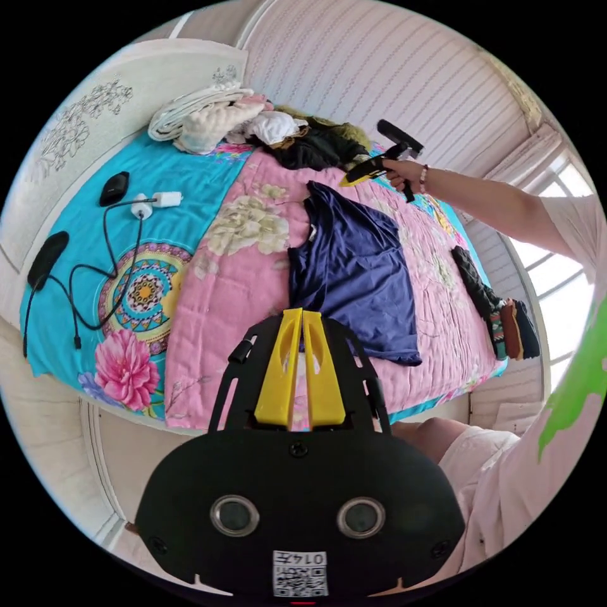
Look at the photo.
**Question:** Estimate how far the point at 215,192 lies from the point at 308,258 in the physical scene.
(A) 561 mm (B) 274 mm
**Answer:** (B) 274 mm

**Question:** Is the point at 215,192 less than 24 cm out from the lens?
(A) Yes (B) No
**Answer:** (B) No

